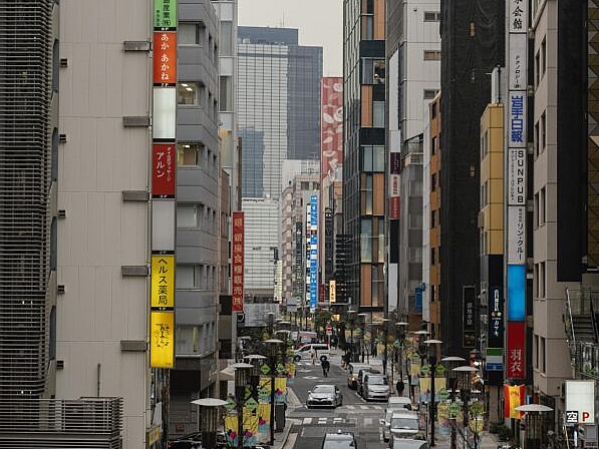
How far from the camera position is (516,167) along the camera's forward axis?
72.9 m

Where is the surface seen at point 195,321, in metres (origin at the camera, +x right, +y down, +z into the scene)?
(-5.25, 4.87, 76.21)

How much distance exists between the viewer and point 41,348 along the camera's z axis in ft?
159

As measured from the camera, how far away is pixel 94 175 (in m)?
59.8

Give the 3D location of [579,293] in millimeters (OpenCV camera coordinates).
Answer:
(11661, 2863, 62870)

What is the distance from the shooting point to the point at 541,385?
68496 millimetres

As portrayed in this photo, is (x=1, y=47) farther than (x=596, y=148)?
No

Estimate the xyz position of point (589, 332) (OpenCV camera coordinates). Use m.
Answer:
(11.66, 4.34, 60.70)

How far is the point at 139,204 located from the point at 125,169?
4.88ft

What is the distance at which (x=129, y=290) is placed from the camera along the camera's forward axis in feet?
195

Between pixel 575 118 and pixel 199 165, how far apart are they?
21126 millimetres

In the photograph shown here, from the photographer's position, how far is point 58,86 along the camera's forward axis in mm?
54738

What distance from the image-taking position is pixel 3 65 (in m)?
48.9

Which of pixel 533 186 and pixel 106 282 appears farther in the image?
pixel 533 186

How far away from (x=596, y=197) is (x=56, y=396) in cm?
2235

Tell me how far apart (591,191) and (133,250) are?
59.4 feet

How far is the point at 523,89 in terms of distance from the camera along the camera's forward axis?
72963mm

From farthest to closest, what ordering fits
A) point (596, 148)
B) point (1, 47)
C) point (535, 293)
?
point (535, 293)
point (596, 148)
point (1, 47)

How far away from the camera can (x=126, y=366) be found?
59.0 meters

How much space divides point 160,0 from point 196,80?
15952mm

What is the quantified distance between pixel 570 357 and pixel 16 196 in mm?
26169

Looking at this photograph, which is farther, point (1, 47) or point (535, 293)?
point (535, 293)

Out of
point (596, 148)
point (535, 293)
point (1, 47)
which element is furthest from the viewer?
point (535, 293)
